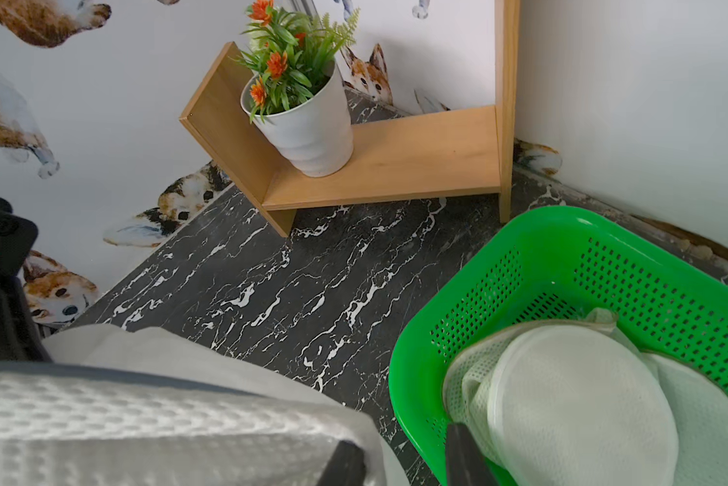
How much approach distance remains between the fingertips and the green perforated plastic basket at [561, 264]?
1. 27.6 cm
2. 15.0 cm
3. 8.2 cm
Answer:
1
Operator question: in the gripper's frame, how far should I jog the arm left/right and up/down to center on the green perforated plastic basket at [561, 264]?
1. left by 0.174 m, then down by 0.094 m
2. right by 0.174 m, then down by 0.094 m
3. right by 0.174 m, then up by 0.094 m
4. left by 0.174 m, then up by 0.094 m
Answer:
2
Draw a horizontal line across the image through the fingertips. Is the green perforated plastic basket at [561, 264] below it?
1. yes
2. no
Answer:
2
